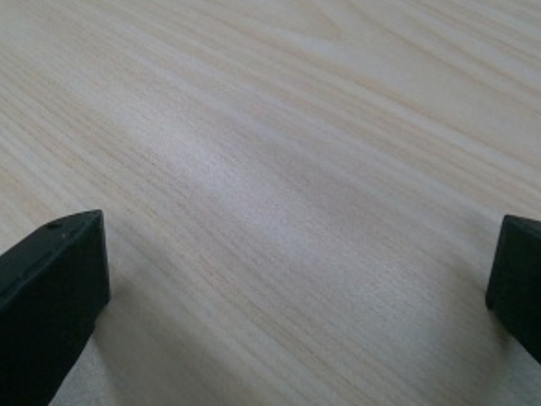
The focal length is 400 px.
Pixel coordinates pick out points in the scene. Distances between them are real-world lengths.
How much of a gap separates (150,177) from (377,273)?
6.7 cm

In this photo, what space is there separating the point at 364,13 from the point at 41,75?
0.376 ft

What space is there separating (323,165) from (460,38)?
7.4 cm

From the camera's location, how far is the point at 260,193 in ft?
0.370

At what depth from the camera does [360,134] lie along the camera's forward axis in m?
0.123

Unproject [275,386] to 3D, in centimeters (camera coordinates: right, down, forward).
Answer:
(0.1, 4.1, 9.2)

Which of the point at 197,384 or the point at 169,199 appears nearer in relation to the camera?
the point at 197,384

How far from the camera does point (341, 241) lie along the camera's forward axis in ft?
0.352

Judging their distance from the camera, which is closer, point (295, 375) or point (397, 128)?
point (295, 375)

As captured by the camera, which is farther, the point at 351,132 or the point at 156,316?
the point at 351,132

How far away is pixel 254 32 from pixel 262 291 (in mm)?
92

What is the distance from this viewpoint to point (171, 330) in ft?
0.316

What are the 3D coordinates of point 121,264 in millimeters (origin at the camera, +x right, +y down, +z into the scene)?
(-39, 16, 103)

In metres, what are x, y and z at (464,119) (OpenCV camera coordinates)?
(0.060, -0.026, 0.126)

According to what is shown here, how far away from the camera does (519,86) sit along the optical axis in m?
0.133

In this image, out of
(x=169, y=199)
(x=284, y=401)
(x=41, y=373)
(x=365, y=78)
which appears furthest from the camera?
(x=365, y=78)

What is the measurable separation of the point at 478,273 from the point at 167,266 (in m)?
0.080

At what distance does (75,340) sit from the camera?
2.73 inches

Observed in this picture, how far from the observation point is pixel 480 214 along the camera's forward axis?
112 mm

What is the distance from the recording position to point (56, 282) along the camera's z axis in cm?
6.3

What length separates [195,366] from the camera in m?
0.093

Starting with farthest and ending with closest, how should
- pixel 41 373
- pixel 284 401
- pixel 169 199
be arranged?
1. pixel 169 199
2. pixel 284 401
3. pixel 41 373

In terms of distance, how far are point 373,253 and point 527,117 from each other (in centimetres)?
7.0
